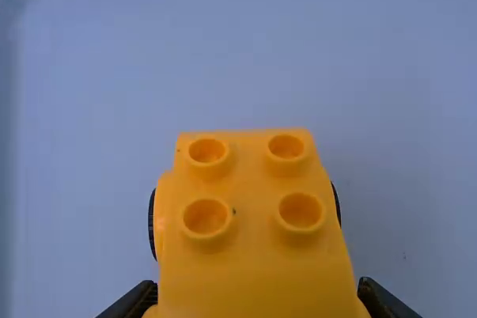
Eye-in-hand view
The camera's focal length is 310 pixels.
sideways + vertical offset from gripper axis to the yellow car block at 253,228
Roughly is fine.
Left: 0 centimeters, up: 4 centimeters.
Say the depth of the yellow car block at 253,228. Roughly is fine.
About 6 centimeters.
